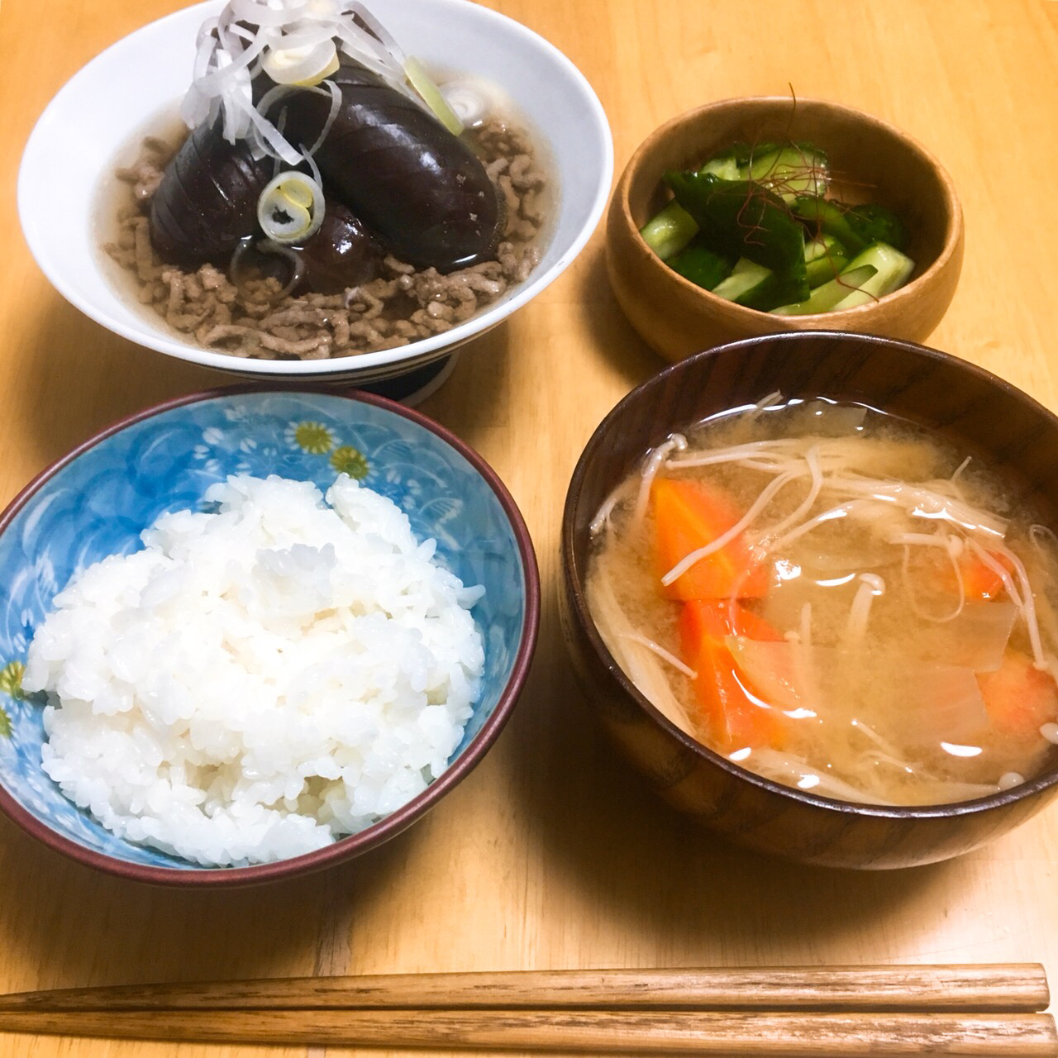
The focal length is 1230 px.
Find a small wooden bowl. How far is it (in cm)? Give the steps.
Position in the image: (854, 178)
Edges: (607, 239), (959, 204)
Span in pixels = sqrt((959 - 607)**2 + (239 - 204)**2) = 354 px
Physical span ~ 9.7 cm
Distance = focal length * physical span / span in pixels = 1230 * 9.7 / 354 = 33.7 cm
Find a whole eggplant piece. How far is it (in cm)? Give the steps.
Position in the image: (401, 170)
Edges: (302, 92), (490, 255)
Span in pixels = sqrt((490 - 302)**2 + (255 - 92)**2) = 249 px
Physical span ~ 6.5 cm
Distance = focal length * physical span / span in pixels = 1230 * 6.5 / 249 = 32.1 cm
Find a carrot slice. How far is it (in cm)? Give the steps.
Position in the image: (722, 674)
Edges: (706, 600), (746, 745)
Span in pixels = sqrt((746 - 706)**2 + (745 - 600)**2) = 150 px
Physical span ~ 3.3 cm
Distance = focal length * physical span / span in pixels = 1230 * 3.3 / 150 = 27.1 cm
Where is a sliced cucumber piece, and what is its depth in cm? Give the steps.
Position in the image: (828, 294)
Edges: (778, 316), (873, 271)
Span in pixels = sqrt((873 - 778)**2 + (316 - 271)**2) = 105 px
Physical span ~ 2.9 cm
Distance = focal length * physical span / span in pixels = 1230 * 2.9 / 105 = 34.0 cm
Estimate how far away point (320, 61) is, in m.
0.314
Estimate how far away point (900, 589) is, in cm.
28.4
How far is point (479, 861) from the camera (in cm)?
27.5
